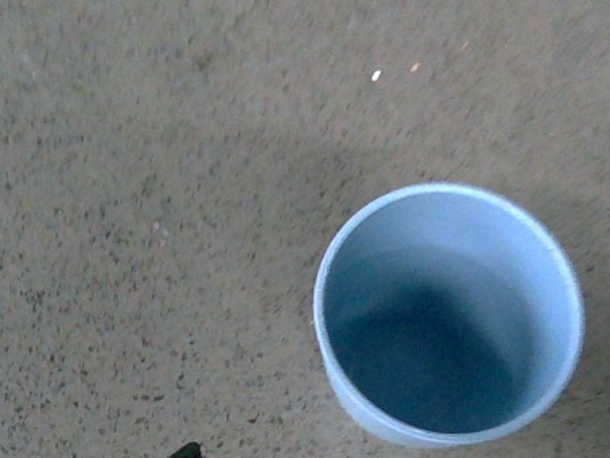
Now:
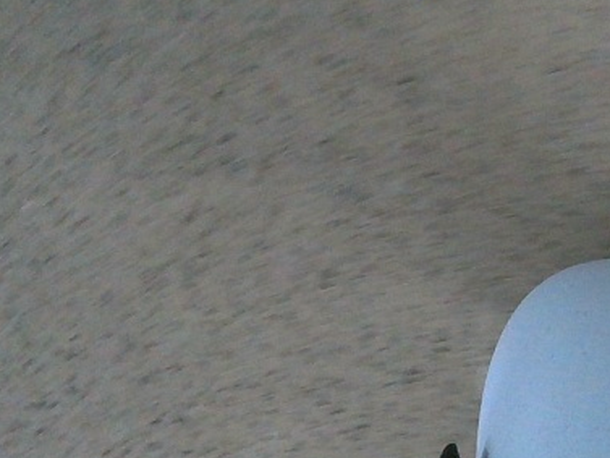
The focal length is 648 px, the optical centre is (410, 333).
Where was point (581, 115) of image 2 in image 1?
out of view
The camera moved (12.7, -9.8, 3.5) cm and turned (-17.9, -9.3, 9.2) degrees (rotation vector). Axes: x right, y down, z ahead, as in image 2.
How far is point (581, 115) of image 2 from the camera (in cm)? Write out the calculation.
Same point in image 1: out of view, so can't triangulate
Estimated depth ≈ 21.9 cm
